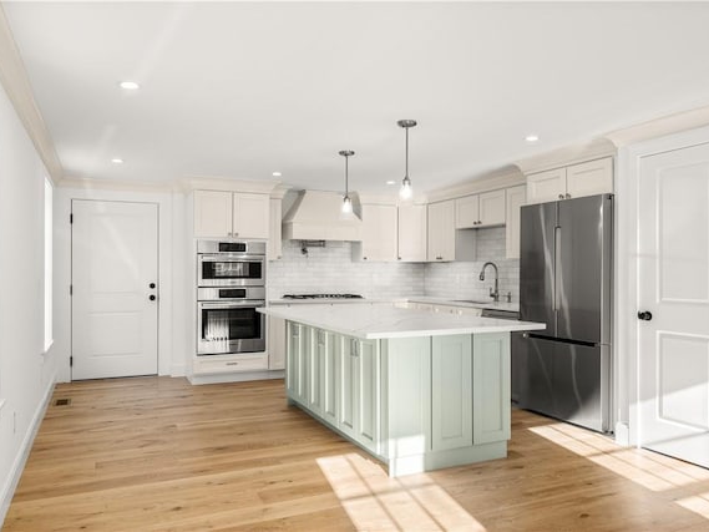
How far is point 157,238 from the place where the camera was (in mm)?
6887

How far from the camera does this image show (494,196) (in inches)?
239

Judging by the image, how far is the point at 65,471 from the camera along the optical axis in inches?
141

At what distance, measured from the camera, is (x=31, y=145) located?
13.3 ft

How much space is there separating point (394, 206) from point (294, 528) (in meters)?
5.23

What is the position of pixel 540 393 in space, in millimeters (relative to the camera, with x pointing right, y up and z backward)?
(1621, -1109, -4904)

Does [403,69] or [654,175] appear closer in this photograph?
[403,69]

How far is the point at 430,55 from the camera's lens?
2.74 m

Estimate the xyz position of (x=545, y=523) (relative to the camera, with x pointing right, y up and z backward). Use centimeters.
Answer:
(96, -130, -282)

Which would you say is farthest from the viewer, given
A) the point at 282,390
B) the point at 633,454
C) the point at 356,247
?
the point at 356,247

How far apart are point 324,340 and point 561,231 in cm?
218

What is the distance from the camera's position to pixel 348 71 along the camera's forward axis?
2965 mm

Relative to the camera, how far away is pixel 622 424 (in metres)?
4.19

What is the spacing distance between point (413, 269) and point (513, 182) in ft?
8.42

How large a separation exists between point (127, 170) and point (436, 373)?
407 cm

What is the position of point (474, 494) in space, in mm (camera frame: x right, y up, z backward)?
(684, -1303, -3209)

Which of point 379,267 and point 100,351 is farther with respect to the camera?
point 379,267

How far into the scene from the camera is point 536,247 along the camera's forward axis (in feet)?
16.3

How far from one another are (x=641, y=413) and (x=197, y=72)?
3.73 meters

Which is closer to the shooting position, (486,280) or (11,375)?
(11,375)

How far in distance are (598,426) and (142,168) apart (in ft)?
16.1

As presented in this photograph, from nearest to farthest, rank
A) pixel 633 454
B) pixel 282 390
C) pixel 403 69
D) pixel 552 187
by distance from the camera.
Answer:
pixel 403 69
pixel 633 454
pixel 552 187
pixel 282 390

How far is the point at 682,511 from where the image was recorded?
2988 mm
